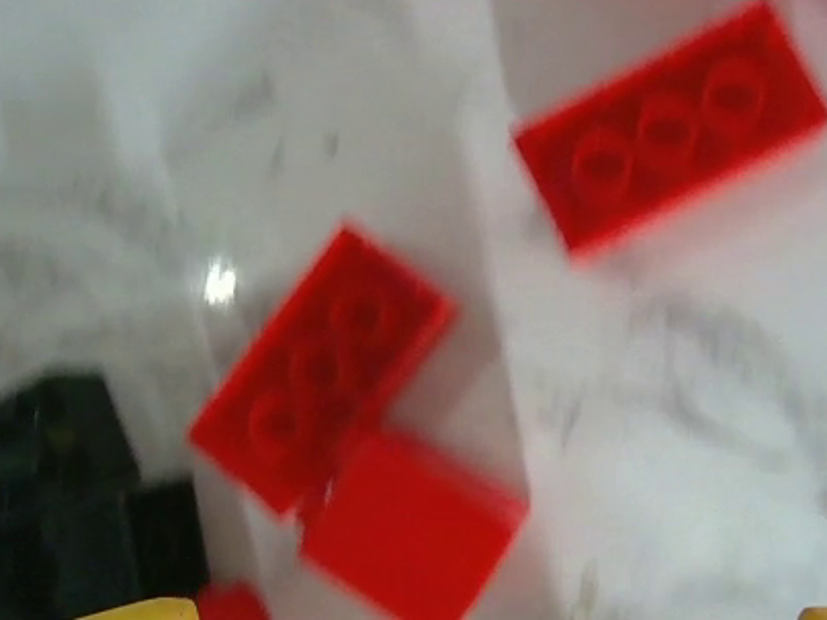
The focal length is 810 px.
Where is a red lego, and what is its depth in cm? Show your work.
Position in the image: (727, 99)
Edges: (542, 198), (798, 61)
Size in pixels = √((798 − 542)² + (198 − 61)²) = 290 px
True size ≈ 6.2 cm
Distance = focal length × true size / size in pixels = 810 × 6.2 / 290 = 17.3 cm
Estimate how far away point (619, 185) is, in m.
0.177
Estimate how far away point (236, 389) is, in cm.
18.9
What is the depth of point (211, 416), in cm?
18.9
